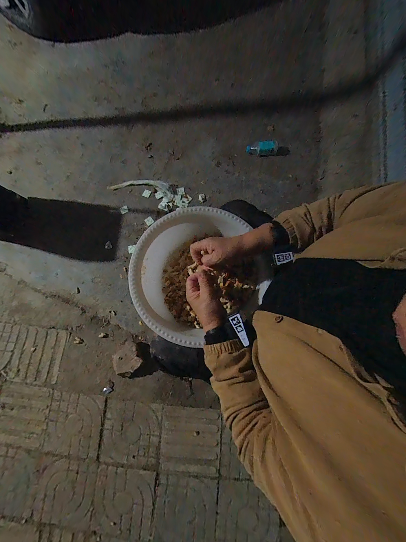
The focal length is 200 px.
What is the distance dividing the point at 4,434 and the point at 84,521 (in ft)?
1.541

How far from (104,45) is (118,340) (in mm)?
1551

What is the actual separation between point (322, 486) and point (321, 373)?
0.301 ft

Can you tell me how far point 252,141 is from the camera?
3.739 feet

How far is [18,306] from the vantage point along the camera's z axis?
3.010 ft

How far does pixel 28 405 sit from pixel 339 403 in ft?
3.840

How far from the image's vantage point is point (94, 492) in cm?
77.2

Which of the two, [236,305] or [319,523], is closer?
[319,523]

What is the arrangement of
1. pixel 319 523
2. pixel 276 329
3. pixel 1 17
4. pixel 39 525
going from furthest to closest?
pixel 1 17, pixel 39 525, pixel 276 329, pixel 319 523

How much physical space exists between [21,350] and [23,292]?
0.266 metres

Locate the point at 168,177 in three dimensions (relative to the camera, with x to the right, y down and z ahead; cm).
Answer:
(-18.1, -49.5, 104.7)

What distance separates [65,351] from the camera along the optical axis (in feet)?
2.864

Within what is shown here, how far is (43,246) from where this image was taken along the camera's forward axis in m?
1.027

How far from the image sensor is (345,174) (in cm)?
101.2

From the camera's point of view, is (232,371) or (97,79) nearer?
(232,371)

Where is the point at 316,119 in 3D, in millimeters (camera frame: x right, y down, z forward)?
(588, -779, 1015)

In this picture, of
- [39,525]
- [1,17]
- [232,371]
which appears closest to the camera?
[232,371]

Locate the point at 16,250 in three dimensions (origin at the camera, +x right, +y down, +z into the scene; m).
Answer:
(-0.947, -0.104, 1.001)

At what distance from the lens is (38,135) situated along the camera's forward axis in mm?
1124

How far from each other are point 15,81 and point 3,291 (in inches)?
49.86

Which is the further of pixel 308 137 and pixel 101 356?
pixel 308 137

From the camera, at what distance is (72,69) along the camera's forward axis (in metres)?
1.093

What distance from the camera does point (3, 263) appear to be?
3.243 feet
